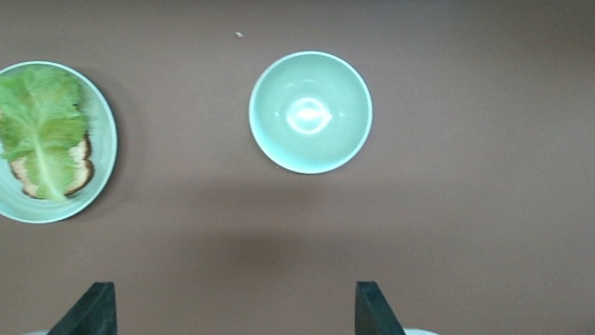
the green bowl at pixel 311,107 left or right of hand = right
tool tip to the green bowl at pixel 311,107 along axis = 13.1 inches
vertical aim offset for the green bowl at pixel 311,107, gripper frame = up: 2.6 inches
